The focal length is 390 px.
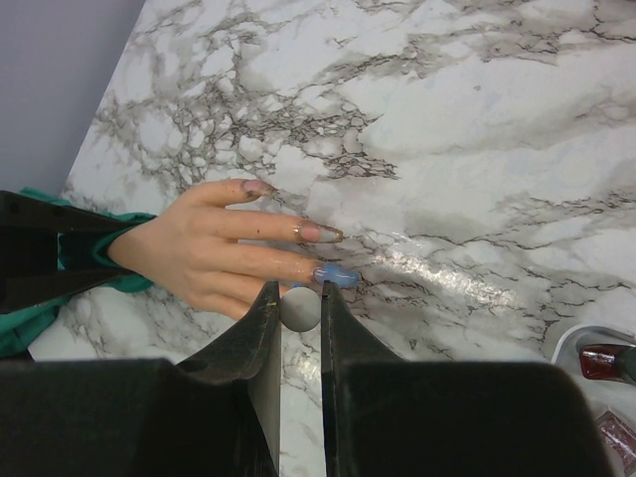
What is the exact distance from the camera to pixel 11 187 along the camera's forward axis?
593 mm

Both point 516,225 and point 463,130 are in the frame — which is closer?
point 516,225

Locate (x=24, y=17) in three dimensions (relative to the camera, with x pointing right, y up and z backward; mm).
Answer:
(-417, 314, -544)

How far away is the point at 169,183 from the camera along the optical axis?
44.8 cm

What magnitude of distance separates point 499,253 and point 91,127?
0.626 m

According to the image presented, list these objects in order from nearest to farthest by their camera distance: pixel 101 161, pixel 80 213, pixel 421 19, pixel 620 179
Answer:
pixel 620 179
pixel 80 213
pixel 421 19
pixel 101 161

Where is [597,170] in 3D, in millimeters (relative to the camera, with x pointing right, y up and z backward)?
(156, 39, -217)

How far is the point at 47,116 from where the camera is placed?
1.962ft

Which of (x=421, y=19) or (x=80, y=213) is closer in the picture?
(x=80, y=213)

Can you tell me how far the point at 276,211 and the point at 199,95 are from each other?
21.2 cm

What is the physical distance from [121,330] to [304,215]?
263 mm

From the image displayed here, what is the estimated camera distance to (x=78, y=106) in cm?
62.4

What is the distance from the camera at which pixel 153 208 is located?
45.3cm

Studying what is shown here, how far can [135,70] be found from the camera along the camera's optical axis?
57.0 cm

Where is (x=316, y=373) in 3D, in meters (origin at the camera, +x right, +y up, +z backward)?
(-0.003, -0.096, -0.284)

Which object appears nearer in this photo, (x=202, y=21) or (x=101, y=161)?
(x=202, y=21)

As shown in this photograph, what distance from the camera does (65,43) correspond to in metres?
0.586

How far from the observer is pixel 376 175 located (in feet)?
0.974

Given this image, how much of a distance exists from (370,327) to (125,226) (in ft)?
0.688

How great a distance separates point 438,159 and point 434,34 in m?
0.107

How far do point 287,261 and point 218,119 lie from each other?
0.910 feet

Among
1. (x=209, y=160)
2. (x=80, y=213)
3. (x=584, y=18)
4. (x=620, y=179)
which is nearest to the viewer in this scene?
(x=620, y=179)

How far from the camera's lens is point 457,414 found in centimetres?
3.9
